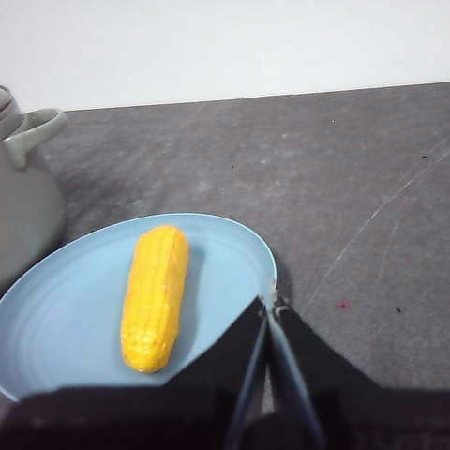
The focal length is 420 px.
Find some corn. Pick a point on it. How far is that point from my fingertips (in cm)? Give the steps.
Where the fingertips would meet: at (268, 305), depth ≈ 13.4 cm
Corn: at (156, 295), depth ≈ 27.2 cm
Ahead = object depth - fingertip depth = 27.2 - 13.4 = 13.8 cm
Right of the fingertips ≈ -7.2 cm
Down from the fingertips ≈ 2.1 cm
Straight-line distance = sqrt(ahead^2 + right^2 + down^2) = sqrt(13.8^2 + (-7.2)^2 + 2.1^2) = 15.7 cm
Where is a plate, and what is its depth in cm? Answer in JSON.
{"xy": [46, 329], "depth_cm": 30.0}
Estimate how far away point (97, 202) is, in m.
0.48
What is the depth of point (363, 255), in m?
0.34
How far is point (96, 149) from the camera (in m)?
0.62
